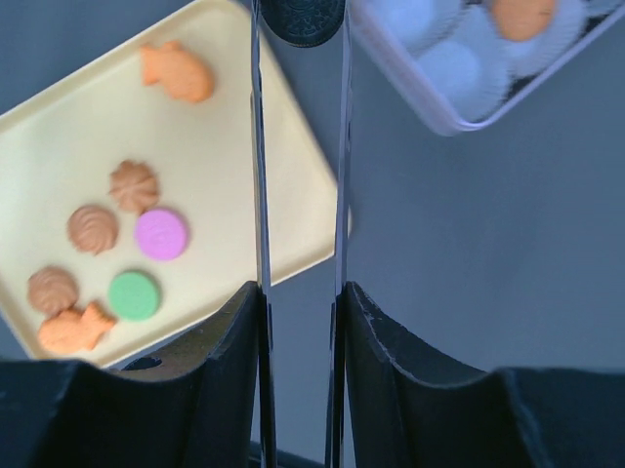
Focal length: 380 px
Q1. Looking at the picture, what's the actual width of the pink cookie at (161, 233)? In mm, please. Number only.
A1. 45

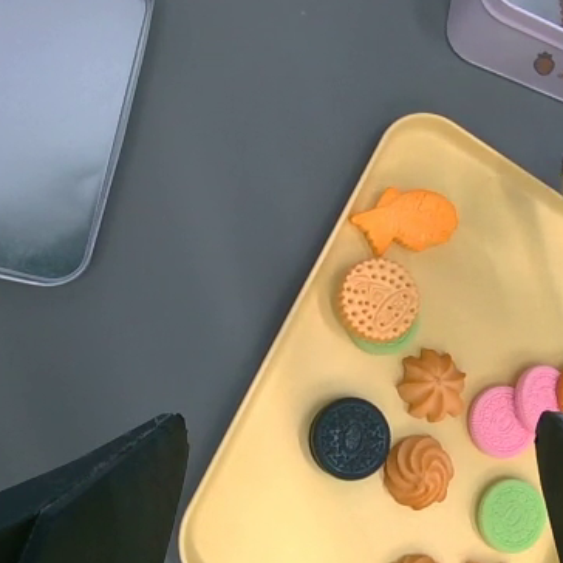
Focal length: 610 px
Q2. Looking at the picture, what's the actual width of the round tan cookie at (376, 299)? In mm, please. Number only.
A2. 46

